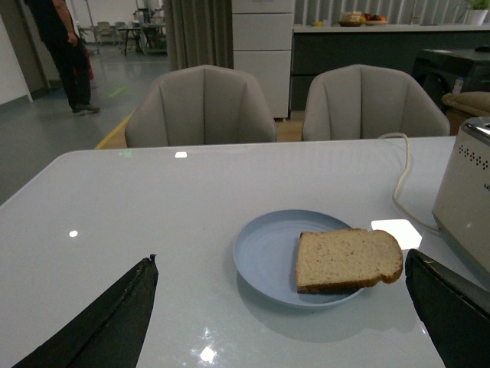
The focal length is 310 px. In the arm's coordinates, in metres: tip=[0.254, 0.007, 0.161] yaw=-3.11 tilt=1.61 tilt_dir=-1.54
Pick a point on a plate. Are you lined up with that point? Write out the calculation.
Plate: at (267, 250)
Spot straight below the gripper: below the image
Error right in the image ≈ 0.036 m
Error up in the image ≈ 0.294 m
Image right, in the arm's axes = (cos(yaw), sin(yaw)) = (cos(-3.11), sin(-3.11)) = (-1.000, -0.032)
Image up, in the arm's axes = (-sin(yaw), cos(yaw)) = (0.032, -1.000)
Move = error right * image right + error up * image up = 0.036 * (-1.000, -0.032) + 0.294 * (0.032, -1.000) = (-0.027, -0.295) m
New position = tip + move = (0.254, 0.007) + (-0.027, -0.295) = (0.227, -0.288) m
Distance to move = sqrt((-0.027)^2 + (-0.295)^2) = 0.296 m
Lined up (within 0.02 m)? 0.296 >= 0.02, so no
